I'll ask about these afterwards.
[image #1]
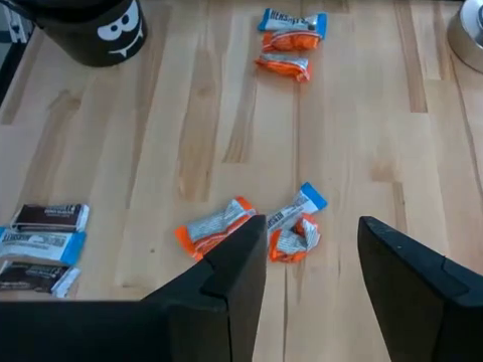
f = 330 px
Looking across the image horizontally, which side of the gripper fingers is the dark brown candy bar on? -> left
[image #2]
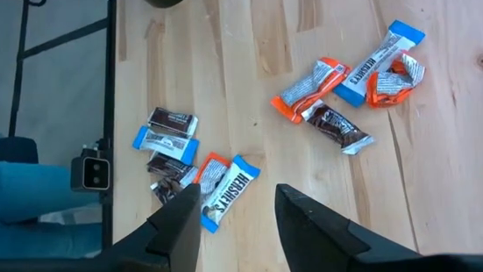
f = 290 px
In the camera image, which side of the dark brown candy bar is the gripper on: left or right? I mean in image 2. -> left
